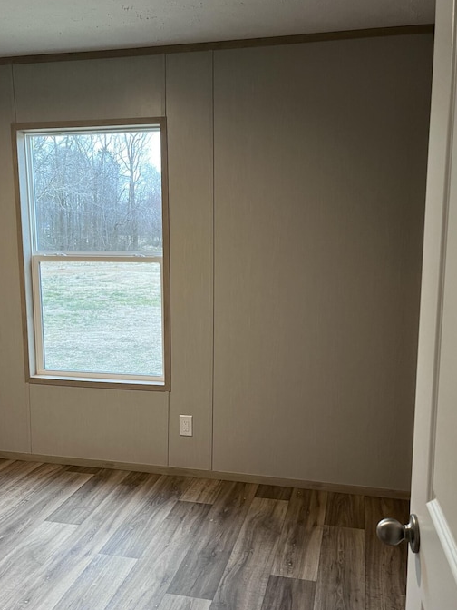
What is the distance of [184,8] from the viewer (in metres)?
2.62

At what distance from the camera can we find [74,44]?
314 centimetres

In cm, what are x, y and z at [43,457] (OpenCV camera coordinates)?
(-119, 98, 366)

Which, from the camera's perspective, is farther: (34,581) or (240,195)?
(240,195)

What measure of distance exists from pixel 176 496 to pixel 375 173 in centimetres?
206

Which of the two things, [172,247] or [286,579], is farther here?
[172,247]

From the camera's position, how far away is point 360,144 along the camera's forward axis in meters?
3.01

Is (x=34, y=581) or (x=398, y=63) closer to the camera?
(x=34, y=581)

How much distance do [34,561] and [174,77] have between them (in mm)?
2561

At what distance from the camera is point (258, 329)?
3.23m

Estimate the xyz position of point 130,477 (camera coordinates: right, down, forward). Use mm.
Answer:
(-596, 1041, 3438)

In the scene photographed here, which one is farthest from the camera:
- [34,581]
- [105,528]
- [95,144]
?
[95,144]

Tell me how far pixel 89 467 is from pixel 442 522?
3053 mm

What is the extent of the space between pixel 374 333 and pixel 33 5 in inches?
90.5

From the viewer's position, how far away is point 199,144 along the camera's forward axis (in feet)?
10.5

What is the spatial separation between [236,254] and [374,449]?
1.33 meters

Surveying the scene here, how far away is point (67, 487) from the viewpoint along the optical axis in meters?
3.29

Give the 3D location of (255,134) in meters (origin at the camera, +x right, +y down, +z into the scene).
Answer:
(0.15, -0.93, 3.12)

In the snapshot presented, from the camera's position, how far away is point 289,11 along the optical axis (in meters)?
2.67

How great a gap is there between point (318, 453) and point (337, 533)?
0.53 m

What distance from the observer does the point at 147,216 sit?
3382 mm

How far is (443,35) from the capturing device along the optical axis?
0.91 meters

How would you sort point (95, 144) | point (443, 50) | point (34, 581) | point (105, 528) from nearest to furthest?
point (443, 50) < point (34, 581) < point (105, 528) < point (95, 144)
